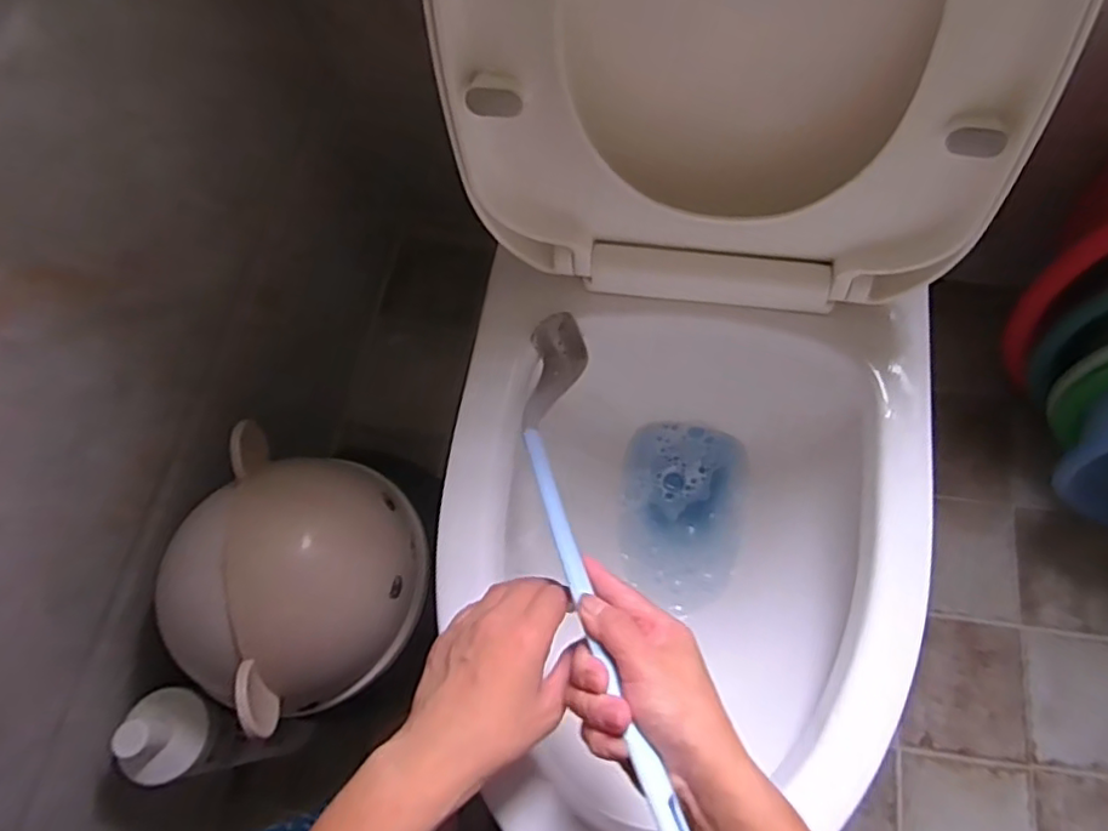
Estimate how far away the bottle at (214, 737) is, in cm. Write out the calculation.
Opposite edges: (117, 768), (308, 721)
Actual span ≈ 18.8 cm
Apparent span = √((308 - 117)² + (768 - 721)²) = 197 px
Focal length ≈ 690 px
Depth = focal length · actual span / apparent span = 690 · 18.8 / 197 = 65.8 cm
